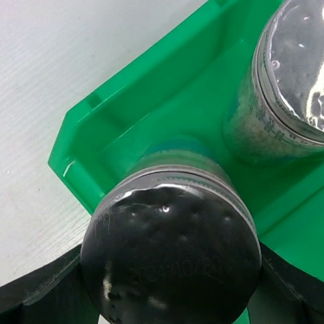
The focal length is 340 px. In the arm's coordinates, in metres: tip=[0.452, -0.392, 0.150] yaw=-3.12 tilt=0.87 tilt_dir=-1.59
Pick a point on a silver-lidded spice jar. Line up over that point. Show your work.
Silver-lidded spice jar: at (170, 251)
Spot straight below the gripper: (175, 243)
Gap right in the image ~ -0.002 m
Gap up in the image ~ 0.003 m
Image right, in the arm's axes = (cos(yaw), sin(yaw)) = (cos(-3.12), sin(-3.12)) = (-1.000, -0.022)
Image up, in the arm's axes = (-sin(yaw), cos(yaw)) = (0.022, -1.000)
Move = gap right * image right + gap up * image up = -0.002 * (-1.000, -0.022) + 0.003 * (0.022, -1.000) = (0.002, -0.003) m
New position = tip + move = (0.452, -0.392) + (0.002, -0.003) = (0.454, -0.395) m
Length of the move = sqrt(0.002**2 + (-0.003)**2) = 0.004 m
Lined up before the move (within 0.02 m)? 0.004 < 0.02, so yes
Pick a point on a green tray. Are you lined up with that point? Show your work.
Green tray: at (130, 96)
Spot straight below the gripper: (175, 243)
Gap right in the image ~ -0.026 m
Gap up in the image ~ 0.081 m
Image right, in the arm's axes = (cos(yaw), sin(yaw)) = (cos(-3.12), sin(-3.12)) = (-1.000, -0.022)
Image up, in the arm's axes = (-sin(yaw), cos(yaw)) = (0.022, -1.000)
Move = gap right * image right + gap up * image up = -0.026 * (-1.000, -0.022) + 0.081 * (0.022, -1.000) = (0.028, -0.080) m
New position = tip + move = (0.452, -0.392) + (0.028, -0.080) = (0.480, -0.472) m
Length of the move = sqrt(0.028**2 + (-0.080)**2) = 0.085 m
Lined up (within 0.02 m)? 0.085 >= 0.02, so no
